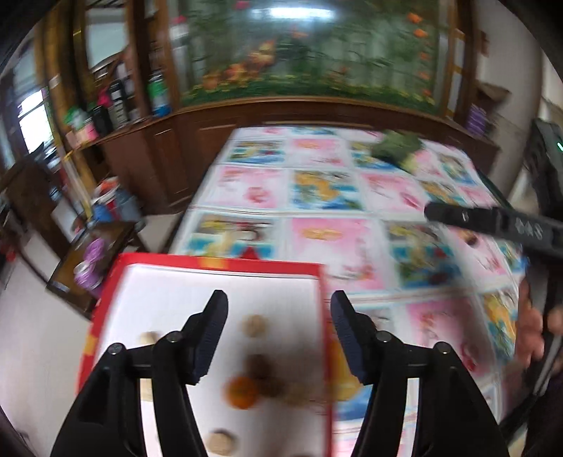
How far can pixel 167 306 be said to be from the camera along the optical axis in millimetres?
219

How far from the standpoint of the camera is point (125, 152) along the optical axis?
1.103 m

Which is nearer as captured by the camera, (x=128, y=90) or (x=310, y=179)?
(x=310, y=179)

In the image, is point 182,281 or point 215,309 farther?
point 182,281

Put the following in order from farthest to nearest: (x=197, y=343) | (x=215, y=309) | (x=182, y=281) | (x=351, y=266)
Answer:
1. (x=351, y=266)
2. (x=182, y=281)
3. (x=215, y=309)
4. (x=197, y=343)

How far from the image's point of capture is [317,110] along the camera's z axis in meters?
1.100

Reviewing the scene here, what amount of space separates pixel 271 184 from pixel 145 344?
1.076ft

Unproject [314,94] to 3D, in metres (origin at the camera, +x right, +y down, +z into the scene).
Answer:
(0.212, -0.861, 1.082)

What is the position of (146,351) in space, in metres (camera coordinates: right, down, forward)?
(-0.054, 0.046, 0.067)

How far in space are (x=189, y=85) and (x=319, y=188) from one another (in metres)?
1.261

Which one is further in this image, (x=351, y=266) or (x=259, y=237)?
(x=259, y=237)

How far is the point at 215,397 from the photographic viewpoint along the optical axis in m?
0.155

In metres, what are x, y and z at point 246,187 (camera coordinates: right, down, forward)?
(-0.059, -0.091, 0.387)

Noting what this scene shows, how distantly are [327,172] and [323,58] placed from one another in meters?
1.058

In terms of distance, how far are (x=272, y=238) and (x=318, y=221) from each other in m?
0.077

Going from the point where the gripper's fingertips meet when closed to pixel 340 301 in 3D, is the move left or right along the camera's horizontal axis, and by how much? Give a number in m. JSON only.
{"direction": "right", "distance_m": 0.031}

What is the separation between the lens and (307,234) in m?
0.308

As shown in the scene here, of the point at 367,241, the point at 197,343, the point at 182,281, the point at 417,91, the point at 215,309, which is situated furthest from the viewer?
the point at 417,91

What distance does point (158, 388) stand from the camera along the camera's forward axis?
0.047 metres

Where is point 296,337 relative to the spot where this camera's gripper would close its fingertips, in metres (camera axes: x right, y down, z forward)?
(0.017, 0.066, 0.072)

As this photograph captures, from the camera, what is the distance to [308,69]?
3.240ft

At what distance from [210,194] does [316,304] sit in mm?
258

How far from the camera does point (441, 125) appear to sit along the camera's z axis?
3.322 ft

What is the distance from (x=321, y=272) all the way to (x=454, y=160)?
0.623 metres

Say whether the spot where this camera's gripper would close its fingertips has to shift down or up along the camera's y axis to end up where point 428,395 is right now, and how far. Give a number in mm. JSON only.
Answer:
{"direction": "down", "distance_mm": 22}

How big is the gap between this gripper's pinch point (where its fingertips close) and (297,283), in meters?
0.120

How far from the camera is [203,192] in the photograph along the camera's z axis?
367 millimetres
